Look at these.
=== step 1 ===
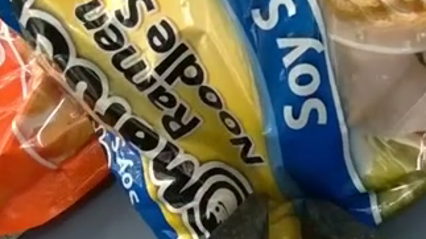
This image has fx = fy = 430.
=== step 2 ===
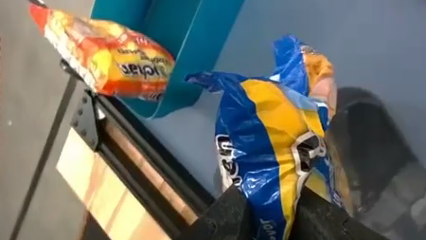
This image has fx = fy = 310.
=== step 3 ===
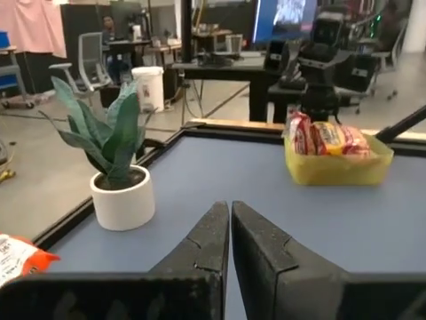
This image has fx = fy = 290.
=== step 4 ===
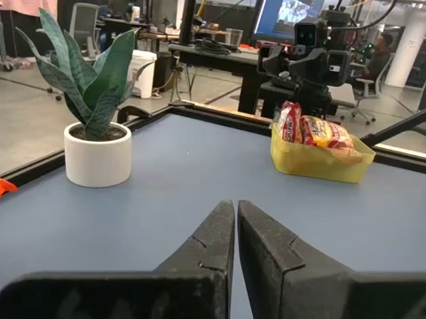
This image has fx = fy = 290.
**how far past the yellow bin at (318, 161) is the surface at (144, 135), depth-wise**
Just about 9.0 centimeters.

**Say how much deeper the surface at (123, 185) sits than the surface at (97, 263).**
Roughly 14.5 centimeters farther from the camera.

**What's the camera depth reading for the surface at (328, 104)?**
I'd estimate 68.1 centimeters.

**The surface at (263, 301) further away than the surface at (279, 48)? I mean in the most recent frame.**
No

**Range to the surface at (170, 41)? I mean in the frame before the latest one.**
It's about 474.3 centimeters away.

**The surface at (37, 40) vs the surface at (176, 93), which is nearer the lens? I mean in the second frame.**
Closer: the surface at (176, 93)

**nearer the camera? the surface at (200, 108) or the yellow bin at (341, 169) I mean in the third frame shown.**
Looks like the yellow bin at (341, 169).

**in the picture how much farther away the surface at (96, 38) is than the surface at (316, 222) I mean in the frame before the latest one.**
About 311.2 centimeters further away.

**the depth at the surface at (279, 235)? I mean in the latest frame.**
It's 7.5 centimeters away.

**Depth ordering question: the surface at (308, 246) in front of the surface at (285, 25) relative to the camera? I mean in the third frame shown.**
Yes

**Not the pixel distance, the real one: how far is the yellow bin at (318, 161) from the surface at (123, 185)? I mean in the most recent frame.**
Around 35.5 centimeters.

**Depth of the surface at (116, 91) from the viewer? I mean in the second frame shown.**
24.7 centimeters or so.

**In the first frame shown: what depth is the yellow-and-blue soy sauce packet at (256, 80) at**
8.8 centimeters, roughly.

